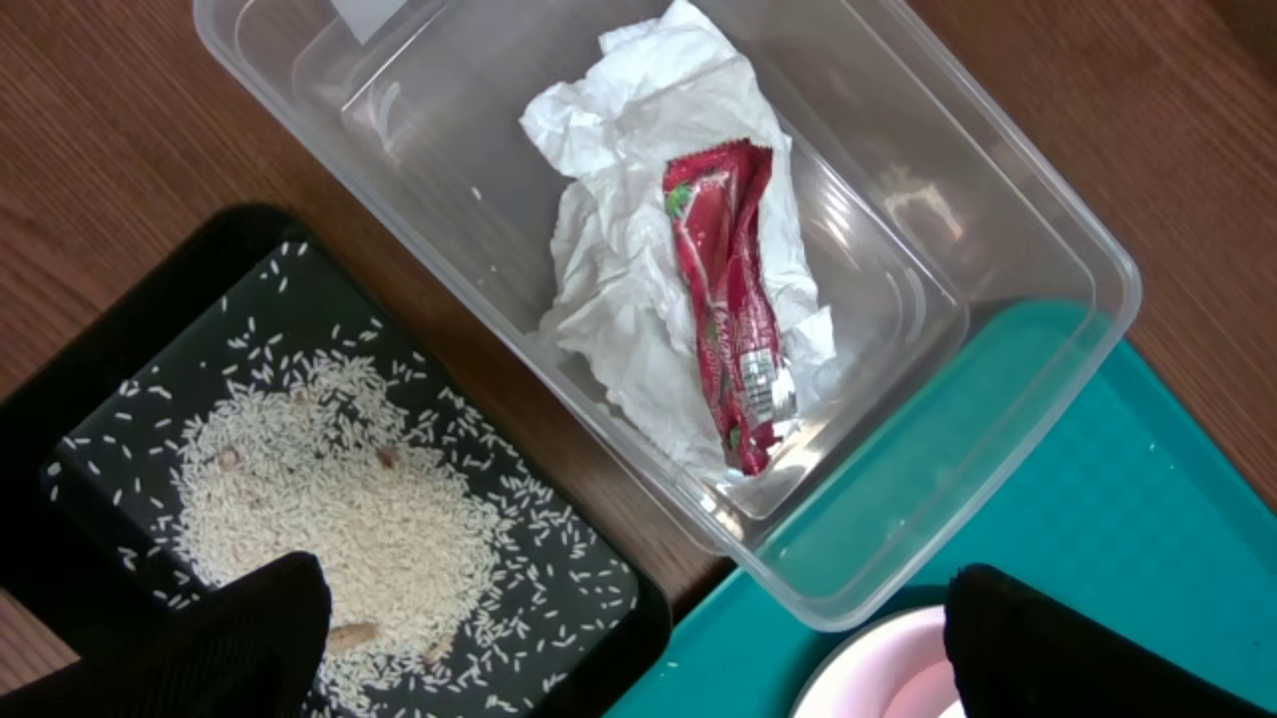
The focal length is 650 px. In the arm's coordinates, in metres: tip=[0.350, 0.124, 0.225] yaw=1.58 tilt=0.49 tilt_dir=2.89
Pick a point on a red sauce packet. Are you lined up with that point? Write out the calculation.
Red sauce packet: pixel (715, 180)
Going straight down, the gripper lands at: (577, 434)
Gap right in the image ≈ 0.054 m
Gap up in the image ≈ 0.113 m
Image right, in the arm's axes = (cos(yaw), sin(yaw)) = (cos(1.58), sin(1.58)) = (-0.009, 1.000)
Image up, in the arm's axes = (-sin(yaw), cos(yaw)) = (-1.000, -0.009)
Move = gap right · image right + gap up · image up = 0.054 · (-0.009, 1.000) + 0.113 · (-1.000, -0.009) = (-0.113, 0.053) m
New position = tip + move = (0.350, 0.124) + (-0.113, 0.053) = (0.237, 0.177) m
Length of the move = √((-0.113)² + 0.053²) = 0.125 m
Lined up (within 0.02 m)? 0.125 ≥ 0.02, so no
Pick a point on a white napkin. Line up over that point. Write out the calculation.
White napkin: pixel (667, 100)
Going straight down, the gripper lands at: (577, 434)
Gap right in the image ≈ 0.036 m
Gap up in the image ≈ 0.153 m
Image right, in the arm's axes = (cos(yaw), sin(yaw)) = (cos(1.58), sin(1.58)) = (-0.009, 1.000)
Image up, in the arm's axes = (-sin(yaw), cos(yaw)) = (-1.000, -0.009)
Move = gap right · image right + gap up · image up = 0.036 · (-0.009, 1.000) + 0.153 · (-1.000, -0.009) = (-0.153, 0.035) m
New position = tip + move = (0.350, 0.124) + (-0.153, 0.035) = (0.197, 0.159) m
Length of the move = √((-0.153)² + 0.035²) = 0.157 m
Lined up before the move (within 0.02 m)? 0.157 ≥ 0.02, so no
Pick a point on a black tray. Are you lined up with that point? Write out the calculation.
Black tray: pixel (254, 258)
Going straight down, the gripper lands at: (577, 434)
Gap right in the image ≈ -0.152 m
Gap up in the image ≈ 0.083 m
Image right, in the arm's axes = (cos(yaw), sin(yaw)) = (cos(1.58), sin(1.58)) = (-0.009, 1.000)
Image up, in the arm's axes = (-sin(yaw), cos(yaw)) = (-1.000, -0.009)
Move = gap right · image right + gap up · image up = -0.152 · (-0.009, 1.000) + 0.083 · (-1.000, -0.009) = (-0.082, -0.153) m
New position = tip + move = (0.350, 0.124) + (-0.082, -0.153) = (0.268, -0.029) m
Length of the move = √((-0.082)² + (-0.153)²) = 0.174 m
Lined up (within 0.02 m)? 0.174 ≥ 0.02, so no
